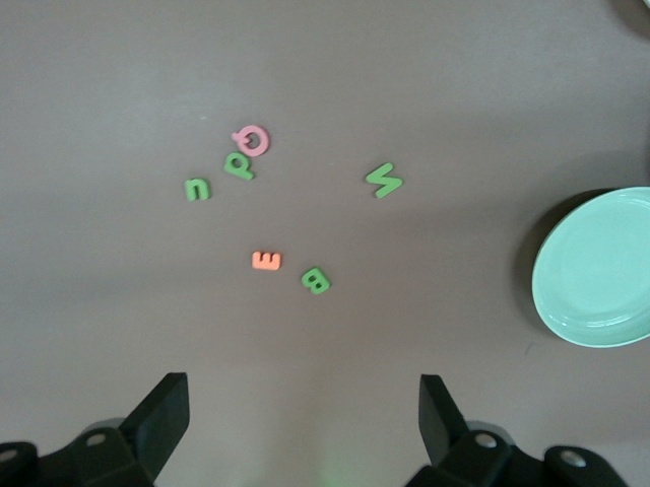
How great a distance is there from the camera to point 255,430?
1.846ft

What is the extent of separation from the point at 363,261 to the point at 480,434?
37.1 cm

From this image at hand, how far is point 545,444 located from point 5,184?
0.783 meters

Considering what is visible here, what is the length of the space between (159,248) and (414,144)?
322 mm

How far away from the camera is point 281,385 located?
53.6 centimetres

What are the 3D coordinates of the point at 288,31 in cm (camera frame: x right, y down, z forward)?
(-4.0, -21.9, 39.7)

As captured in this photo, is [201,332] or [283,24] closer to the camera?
[283,24]

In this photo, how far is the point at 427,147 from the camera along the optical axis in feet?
1.419

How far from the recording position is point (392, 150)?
43.4 cm

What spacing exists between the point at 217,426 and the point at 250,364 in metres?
0.119

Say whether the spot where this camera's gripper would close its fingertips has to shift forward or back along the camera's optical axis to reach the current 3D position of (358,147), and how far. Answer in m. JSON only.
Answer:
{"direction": "forward", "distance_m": 0.269}

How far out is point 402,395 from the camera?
0.539m

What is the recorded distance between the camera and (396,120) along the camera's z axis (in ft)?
1.390

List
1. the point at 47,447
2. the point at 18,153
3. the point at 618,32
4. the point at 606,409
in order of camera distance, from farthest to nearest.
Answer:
the point at 47,447 → the point at 606,409 → the point at 18,153 → the point at 618,32

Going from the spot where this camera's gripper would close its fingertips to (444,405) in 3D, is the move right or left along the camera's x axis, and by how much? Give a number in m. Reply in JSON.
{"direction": "right", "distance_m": 0.047}

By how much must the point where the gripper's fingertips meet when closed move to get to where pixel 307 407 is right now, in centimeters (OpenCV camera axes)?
(-1.9, 16.1, 38.4)

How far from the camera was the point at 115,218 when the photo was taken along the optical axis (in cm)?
46.3

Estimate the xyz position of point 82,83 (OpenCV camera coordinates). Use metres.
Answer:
(-0.261, -0.175, 0.415)

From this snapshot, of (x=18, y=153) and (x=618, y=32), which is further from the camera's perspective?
(x=18, y=153)

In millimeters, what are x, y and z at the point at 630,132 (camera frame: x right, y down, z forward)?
(329, -126, 425)

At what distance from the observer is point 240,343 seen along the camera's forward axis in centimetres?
51.6

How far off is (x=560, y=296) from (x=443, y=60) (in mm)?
314

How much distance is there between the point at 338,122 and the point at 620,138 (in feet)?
1.012

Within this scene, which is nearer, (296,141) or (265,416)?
(296,141)

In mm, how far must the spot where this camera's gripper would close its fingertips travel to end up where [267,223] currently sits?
318

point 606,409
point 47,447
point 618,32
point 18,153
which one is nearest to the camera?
point 618,32

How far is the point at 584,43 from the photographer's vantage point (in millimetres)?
397
